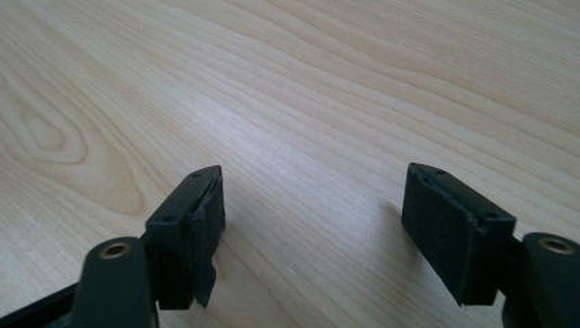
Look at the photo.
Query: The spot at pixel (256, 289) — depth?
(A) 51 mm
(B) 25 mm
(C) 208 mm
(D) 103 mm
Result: D
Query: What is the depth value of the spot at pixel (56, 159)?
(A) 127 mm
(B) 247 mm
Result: A
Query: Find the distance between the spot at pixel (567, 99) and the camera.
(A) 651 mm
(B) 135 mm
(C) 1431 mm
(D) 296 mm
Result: B
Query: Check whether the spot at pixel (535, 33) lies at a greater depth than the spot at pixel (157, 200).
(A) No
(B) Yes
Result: B
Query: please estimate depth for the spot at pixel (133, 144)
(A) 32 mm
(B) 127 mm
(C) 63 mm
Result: B
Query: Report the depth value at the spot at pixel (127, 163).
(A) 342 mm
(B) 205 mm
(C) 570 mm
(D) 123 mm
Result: D
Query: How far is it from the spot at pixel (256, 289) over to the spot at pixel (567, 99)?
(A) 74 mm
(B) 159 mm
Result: B
